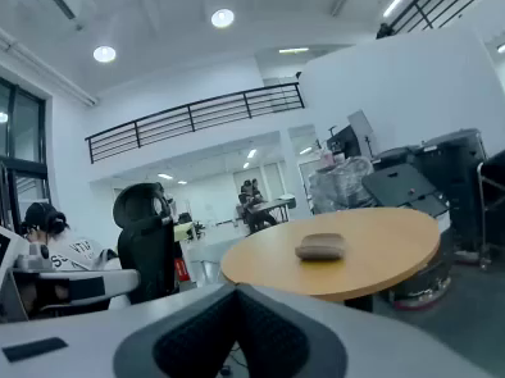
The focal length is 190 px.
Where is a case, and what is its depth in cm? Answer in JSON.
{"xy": [322, 246], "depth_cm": 59.6}
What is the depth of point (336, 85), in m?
3.155
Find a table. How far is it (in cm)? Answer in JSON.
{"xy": [394, 244], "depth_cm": 53.4}
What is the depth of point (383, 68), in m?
1.984
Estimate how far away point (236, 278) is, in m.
0.635
